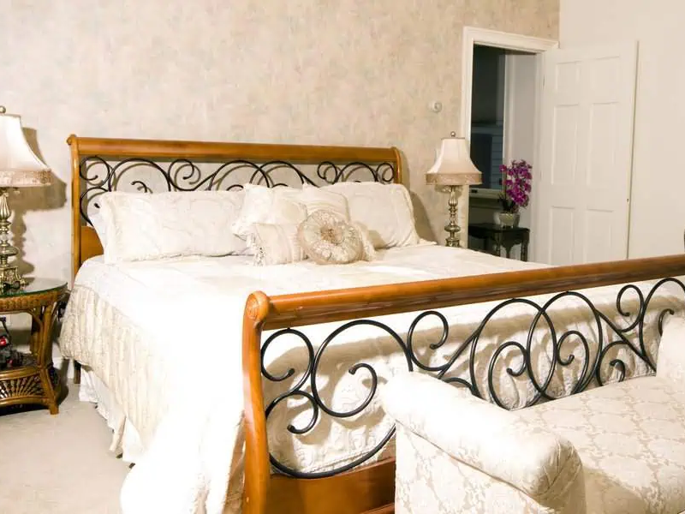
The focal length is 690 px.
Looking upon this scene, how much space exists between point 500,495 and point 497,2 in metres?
4.11

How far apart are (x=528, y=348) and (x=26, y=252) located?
2.47 meters

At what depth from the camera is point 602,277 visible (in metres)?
2.10

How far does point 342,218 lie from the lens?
10.8ft

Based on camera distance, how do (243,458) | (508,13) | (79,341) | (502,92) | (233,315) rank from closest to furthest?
(243,458), (233,315), (79,341), (508,13), (502,92)

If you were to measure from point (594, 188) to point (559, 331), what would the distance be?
297 cm

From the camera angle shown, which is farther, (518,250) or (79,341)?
(518,250)

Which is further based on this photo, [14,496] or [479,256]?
[479,256]

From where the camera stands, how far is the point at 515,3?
16.0 ft

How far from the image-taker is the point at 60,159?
3.37 metres

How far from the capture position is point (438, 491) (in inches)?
62.1

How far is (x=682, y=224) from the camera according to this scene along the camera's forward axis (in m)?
4.40

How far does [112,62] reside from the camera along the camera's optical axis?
11.3ft

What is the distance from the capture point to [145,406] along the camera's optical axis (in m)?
2.10

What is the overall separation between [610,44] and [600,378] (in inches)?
124

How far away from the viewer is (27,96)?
10.7 feet

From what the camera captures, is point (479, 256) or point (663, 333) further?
point (479, 256)

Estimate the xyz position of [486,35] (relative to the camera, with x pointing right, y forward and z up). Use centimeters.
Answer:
(98, 475, 151)

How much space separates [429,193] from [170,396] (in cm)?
312

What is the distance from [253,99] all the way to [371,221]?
966mm

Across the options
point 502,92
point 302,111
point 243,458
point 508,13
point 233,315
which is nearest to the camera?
point 243,458

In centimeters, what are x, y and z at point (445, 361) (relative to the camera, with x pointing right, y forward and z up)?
(29, 197, -30)

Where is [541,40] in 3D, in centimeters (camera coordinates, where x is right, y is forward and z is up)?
(145, 506, 157)
